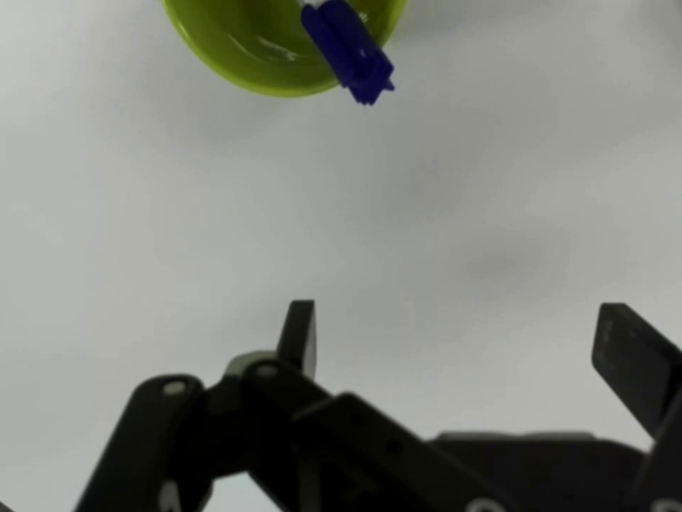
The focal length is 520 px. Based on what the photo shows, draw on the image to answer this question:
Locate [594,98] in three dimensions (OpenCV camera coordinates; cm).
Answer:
(13.3, -8.2, 26.8)

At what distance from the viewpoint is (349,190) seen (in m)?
0.311

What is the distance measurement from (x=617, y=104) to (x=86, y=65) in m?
0.285

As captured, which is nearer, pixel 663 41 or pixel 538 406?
pixel 663 41

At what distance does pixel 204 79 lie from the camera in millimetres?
286

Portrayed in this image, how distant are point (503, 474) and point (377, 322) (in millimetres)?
276

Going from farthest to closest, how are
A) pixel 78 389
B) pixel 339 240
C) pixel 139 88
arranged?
pixel 78 389, pixel 339 240, pixel 139 88

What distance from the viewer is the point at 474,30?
0.258m

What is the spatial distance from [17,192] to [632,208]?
1.234ft

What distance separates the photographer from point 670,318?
0.335m

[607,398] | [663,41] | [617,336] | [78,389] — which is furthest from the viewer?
[78,389]

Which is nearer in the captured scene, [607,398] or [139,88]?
[139,88]

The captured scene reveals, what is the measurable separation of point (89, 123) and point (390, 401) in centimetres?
27.9

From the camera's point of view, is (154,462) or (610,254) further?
(610,254)

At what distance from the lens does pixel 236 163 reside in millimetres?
310

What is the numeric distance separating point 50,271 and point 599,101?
14.22 inches

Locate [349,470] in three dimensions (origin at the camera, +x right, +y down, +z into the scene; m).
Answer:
(0.001, 0.034, 0.083)

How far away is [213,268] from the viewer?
13.85 inches

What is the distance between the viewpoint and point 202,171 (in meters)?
0.315

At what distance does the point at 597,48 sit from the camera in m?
0.256

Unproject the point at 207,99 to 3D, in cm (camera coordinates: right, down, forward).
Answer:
(-7.3, -8.7, 29.2)

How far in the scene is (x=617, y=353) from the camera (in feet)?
0.470

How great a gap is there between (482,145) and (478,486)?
0.243 metres
